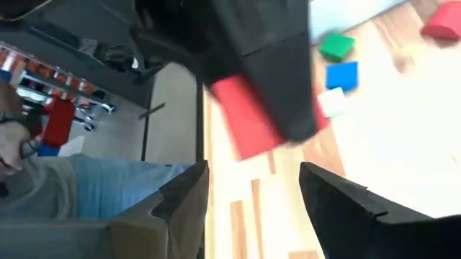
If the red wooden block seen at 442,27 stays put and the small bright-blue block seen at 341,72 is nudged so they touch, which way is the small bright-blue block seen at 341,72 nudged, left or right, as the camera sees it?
Right.

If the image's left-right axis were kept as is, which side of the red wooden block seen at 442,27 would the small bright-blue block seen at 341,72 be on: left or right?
Left.

